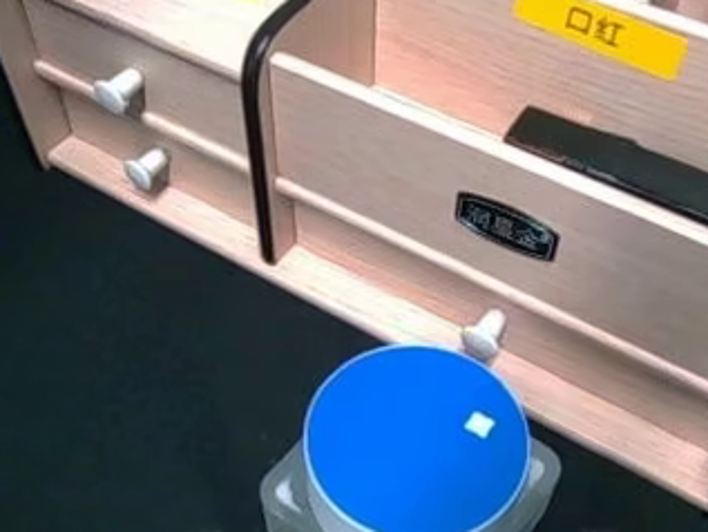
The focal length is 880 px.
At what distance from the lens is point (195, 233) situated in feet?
1.042

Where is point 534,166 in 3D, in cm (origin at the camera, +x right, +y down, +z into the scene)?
(4.4, -2.4, 21.6)

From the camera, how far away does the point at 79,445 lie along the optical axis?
0.869ft

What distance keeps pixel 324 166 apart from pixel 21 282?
0.121 metres

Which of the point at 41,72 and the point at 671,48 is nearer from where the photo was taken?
the point at 671,48

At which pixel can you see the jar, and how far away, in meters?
(412, 481), 0.200 meters

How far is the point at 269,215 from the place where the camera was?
28.7 centimetres

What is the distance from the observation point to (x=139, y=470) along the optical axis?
0.260 meters

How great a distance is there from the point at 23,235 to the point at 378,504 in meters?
0.188

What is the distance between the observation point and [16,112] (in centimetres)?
32.4

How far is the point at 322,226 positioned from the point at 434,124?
74 millimetres

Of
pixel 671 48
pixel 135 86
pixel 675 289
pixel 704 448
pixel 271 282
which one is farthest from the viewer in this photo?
pixel 271 282

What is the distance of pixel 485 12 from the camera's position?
0.858 ft

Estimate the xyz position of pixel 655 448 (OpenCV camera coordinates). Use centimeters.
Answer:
(8.9, 5.4, 25.8)

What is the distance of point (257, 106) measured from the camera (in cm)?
25.3

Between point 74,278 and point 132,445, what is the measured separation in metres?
0.072

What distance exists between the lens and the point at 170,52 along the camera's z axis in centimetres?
26.7

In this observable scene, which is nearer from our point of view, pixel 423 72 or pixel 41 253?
pixel 423 72
